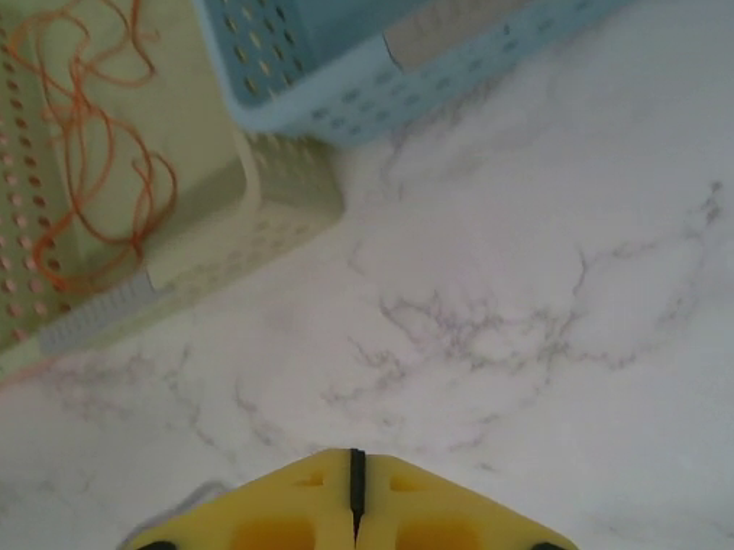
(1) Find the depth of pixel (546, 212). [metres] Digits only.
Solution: 0.242
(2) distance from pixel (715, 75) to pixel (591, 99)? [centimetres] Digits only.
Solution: 4.4
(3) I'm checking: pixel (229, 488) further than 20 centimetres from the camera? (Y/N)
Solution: Y
